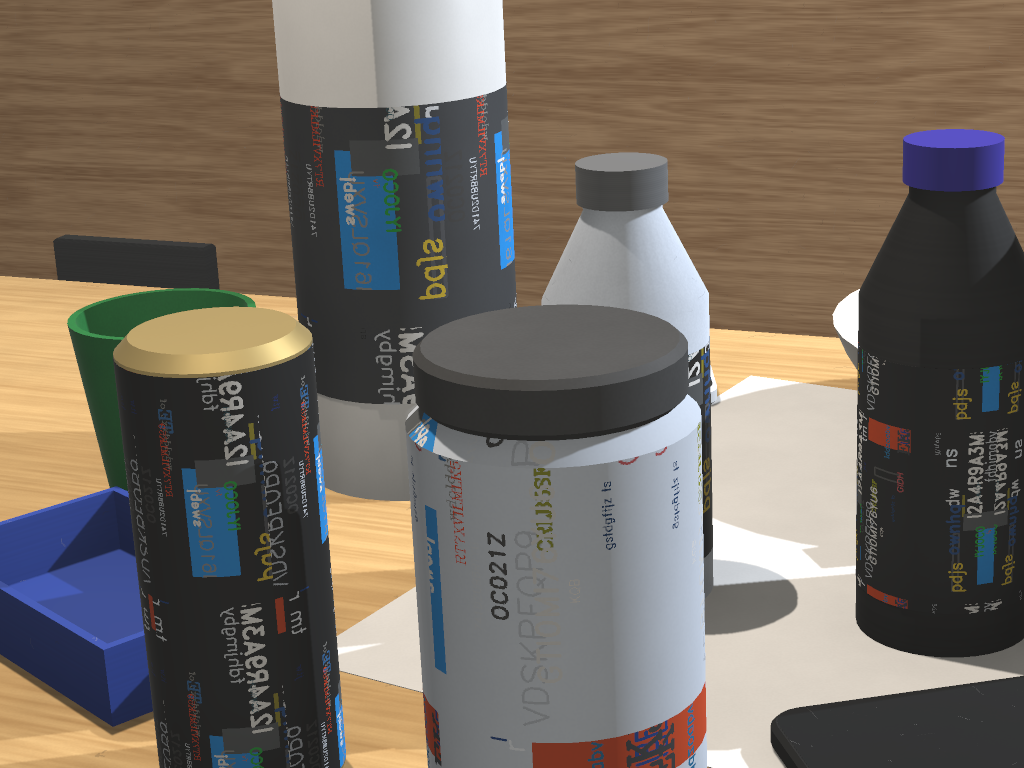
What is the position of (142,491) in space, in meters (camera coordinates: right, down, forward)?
(-0.098, 0.028, 0.517)

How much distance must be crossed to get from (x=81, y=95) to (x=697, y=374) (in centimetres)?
307.5

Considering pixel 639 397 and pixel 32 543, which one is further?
pixel 32 543

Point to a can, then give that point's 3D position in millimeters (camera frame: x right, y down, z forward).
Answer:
[231,539], at (-74, 41, 512)

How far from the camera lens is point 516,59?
3.218 metres

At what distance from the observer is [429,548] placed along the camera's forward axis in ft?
1.575

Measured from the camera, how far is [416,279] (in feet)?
2.423

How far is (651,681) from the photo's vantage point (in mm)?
479

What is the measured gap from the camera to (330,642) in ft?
1.782

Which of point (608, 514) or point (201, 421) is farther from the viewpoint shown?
point (201, 421)

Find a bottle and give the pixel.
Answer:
(943,410)

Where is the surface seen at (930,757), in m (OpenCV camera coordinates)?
(0.115, 0.103, 0.538)

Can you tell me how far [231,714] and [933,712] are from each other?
200 millimetres

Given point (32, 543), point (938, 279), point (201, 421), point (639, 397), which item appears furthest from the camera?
point (32, 543)

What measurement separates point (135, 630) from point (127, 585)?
1.55 inches

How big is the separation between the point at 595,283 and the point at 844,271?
2551 mm

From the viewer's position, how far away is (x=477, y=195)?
0.741m

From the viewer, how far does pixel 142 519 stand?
521 mm

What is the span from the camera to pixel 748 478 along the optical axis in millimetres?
771
